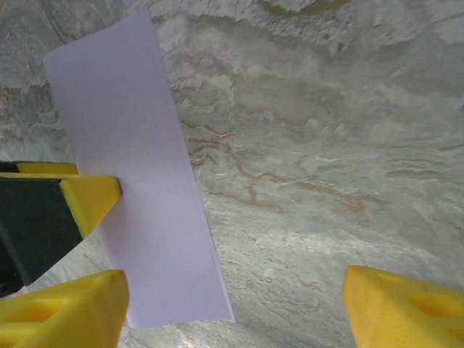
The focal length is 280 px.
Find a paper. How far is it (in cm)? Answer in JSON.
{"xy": [109, 77], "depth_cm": 19.4}
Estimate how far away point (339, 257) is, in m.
0.13
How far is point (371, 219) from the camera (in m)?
0.12
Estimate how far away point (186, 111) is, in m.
0.16
